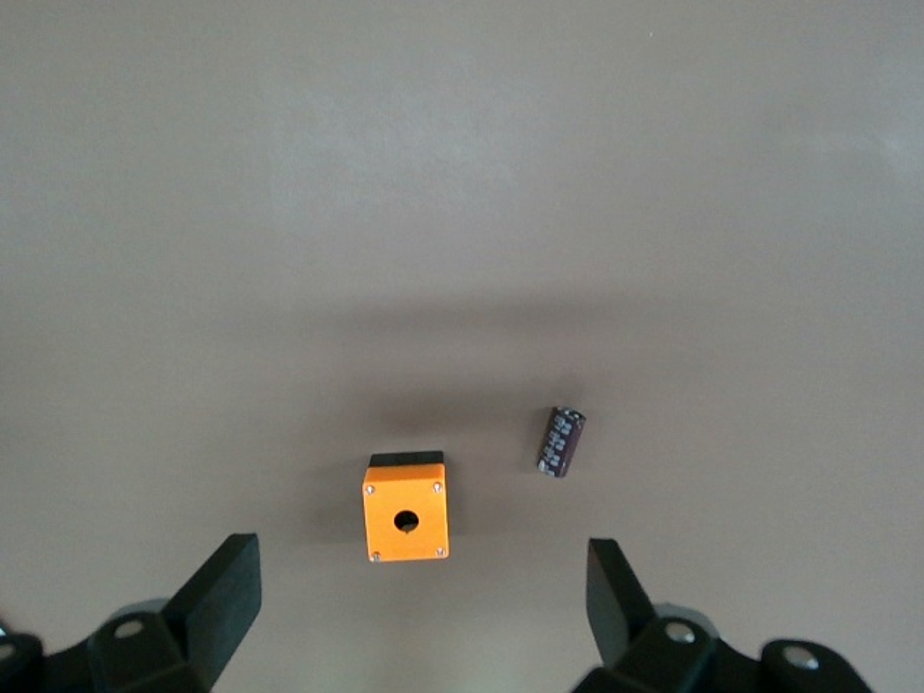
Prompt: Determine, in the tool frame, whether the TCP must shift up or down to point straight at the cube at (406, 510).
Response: Down.

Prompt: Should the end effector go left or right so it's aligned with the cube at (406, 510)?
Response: Left.

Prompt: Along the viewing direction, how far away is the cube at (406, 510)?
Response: About 50.1 cm.

